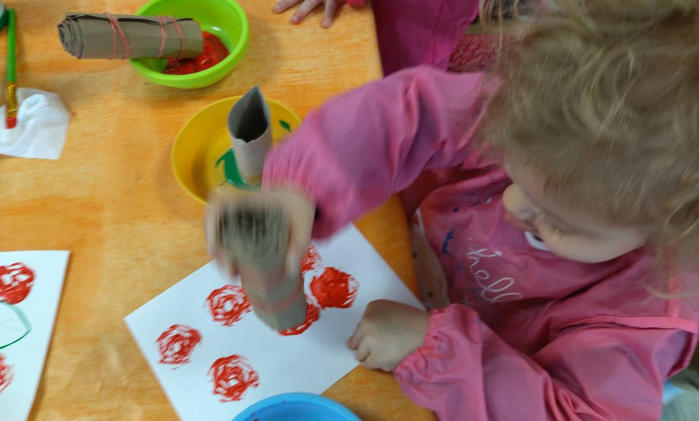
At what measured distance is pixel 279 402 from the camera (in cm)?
47

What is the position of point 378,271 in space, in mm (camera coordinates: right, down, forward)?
(36, 75, 591)

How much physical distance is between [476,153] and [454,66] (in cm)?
52

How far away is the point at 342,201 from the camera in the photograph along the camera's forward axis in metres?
0.50

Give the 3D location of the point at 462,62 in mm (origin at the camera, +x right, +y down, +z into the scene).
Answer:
(245, -320, 1043)

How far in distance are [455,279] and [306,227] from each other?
38 centimetres

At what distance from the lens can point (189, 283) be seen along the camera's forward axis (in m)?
0.58

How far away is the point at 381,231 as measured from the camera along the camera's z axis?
61 centimetres

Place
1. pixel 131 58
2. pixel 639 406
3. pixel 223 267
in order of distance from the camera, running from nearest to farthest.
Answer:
1. pixel 223 267
2. pixel 639 406
3. pixel 131 58

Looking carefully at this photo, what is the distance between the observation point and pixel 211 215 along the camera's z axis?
38cm

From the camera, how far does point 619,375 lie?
51cm

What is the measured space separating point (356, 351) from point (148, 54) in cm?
48

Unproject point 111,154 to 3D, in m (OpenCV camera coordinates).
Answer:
(-0.32, -0.07, 0.65)

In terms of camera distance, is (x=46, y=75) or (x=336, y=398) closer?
(x=336, y=398)

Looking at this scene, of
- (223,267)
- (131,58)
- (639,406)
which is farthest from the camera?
(131,58)

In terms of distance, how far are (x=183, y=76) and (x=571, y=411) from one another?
24.3 inches

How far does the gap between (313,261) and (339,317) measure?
0.25 ft

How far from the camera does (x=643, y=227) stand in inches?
17.0

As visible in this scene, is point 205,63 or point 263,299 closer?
point 263,299

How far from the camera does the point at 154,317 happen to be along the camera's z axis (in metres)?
0.56

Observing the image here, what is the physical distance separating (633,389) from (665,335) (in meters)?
0.07

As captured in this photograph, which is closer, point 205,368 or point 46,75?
point 205,368

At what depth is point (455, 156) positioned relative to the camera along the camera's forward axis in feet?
1.99
